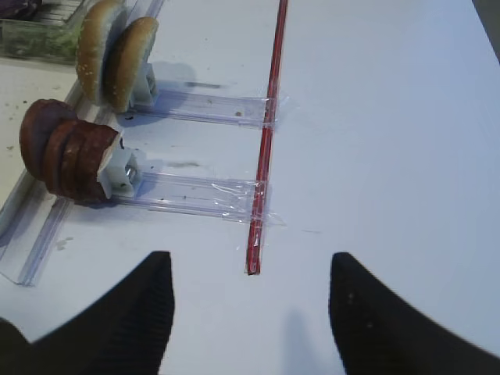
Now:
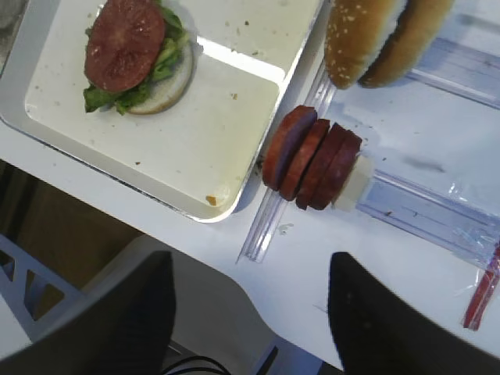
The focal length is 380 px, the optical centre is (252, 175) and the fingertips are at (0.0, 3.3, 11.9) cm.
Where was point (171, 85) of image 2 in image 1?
out of view
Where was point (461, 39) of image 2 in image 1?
[189, 92]
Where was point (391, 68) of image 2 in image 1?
[124, 69]
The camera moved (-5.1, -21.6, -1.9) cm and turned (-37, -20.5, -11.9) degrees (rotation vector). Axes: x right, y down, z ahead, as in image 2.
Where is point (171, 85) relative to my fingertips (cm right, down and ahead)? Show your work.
In image 1: out of view, so can't triangulate
Depth by eye ≈ 32.4 cm
Right of the camera = (x - centre x) * depth / focal length = (171 - 252) * 32.4 / 380 = -6.9 cm
Down from the camera = (y - centre y) * depth / focal length = (85 - 175) * 32.4 / 380 = -7.7 cm
Offset = (right, down, depth) - fingertips = (-6.9, -7.7, 32.4) - (0.0, 3.3, 11.9) = (-6.9, -11.0, 20.5) cm
Between the fingers? no
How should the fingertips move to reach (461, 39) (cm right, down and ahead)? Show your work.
In image 1: (189, 92)
Lens distortion: small
Corrected for the turn = (189, 92) rotated by (37, 20.5, 11.9) degrees = (400, -276)
Parallax in y = -276 - 39 = -315 px
Pixels from centre = -276 - 175 = -451 px
Depth = (focal length * move down - pixels from centre * move ahead) / parallax = (380 * (-21.6) - (-451) * (-1.9)) / (-315) = (-8208 - 856.9) / (-315) = -9064.9 / (-315) = 28.8 cm
Right of the camera ≈ 15.7 cm
Down from the camera ≈ -10.2 cm
Offset = (right, down, depth) - fingertips = (15.7, -10.2, 28.8) - (0.0, 3.3, 11.9) = (15.7, -13.5, 16.9) cm
Between the fingers? no
